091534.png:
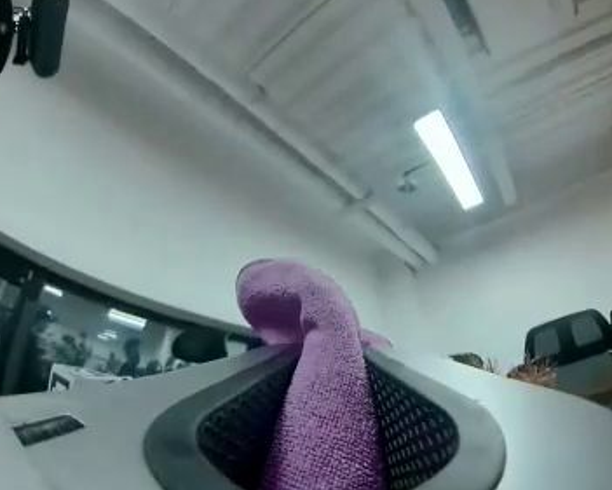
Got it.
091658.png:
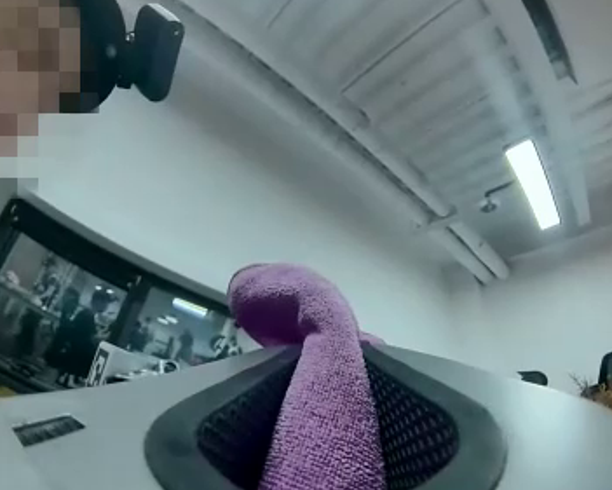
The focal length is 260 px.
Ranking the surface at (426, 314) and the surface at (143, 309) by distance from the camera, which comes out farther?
Probably the surface at (426, 314).
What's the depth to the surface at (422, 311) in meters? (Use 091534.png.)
Roughly 3.16 m.
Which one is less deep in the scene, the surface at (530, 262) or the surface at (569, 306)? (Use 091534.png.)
Going with the surface at (569, 306).
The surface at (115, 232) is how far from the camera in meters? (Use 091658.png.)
The surface at (115, 232) sits about 1.47 m away.
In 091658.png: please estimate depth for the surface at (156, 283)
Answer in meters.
About 1.63 m from the camera.
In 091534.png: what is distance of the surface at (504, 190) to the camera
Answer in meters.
The camera is 2.41 m from the surface at (504, 190).
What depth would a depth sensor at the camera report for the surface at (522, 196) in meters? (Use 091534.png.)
Its depth is about 2.57 m.
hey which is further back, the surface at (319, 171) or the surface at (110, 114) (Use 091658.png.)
The surface at (319, 171) is further away.
